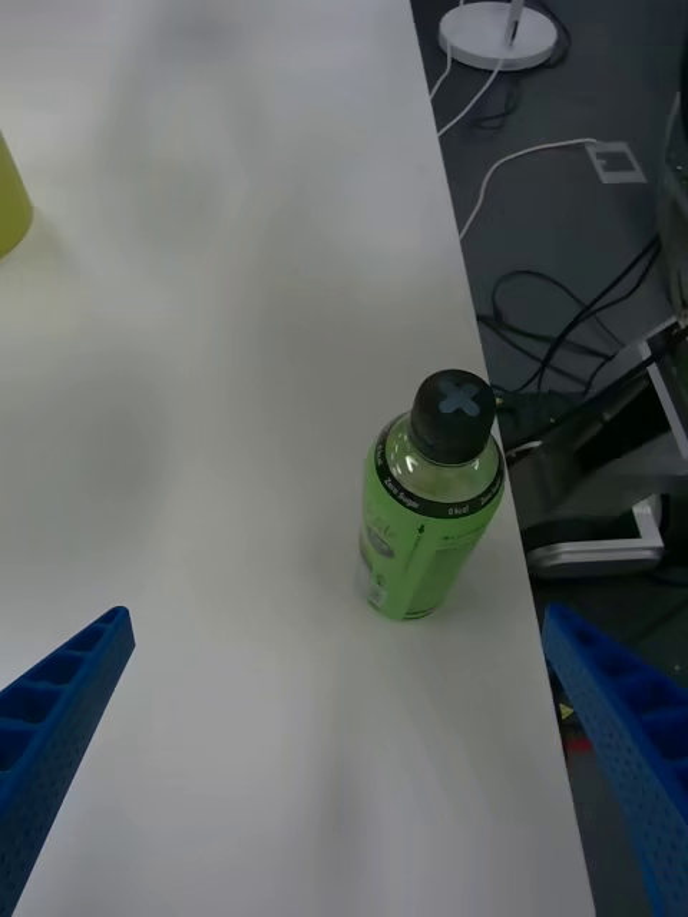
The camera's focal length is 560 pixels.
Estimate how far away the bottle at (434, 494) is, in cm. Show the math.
True size ≈ 6.0 cm
Edges: (362, 491), (500, 498)
Apparent size = √((500 - 362)² + (498 - 491)²) = 138 px
Distance from the camera = focal length × true size / apparent size = 560 × 6.0 / 138 = 24.3 cm
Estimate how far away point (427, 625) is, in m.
0.37
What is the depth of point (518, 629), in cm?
37.0
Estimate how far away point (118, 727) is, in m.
0.34
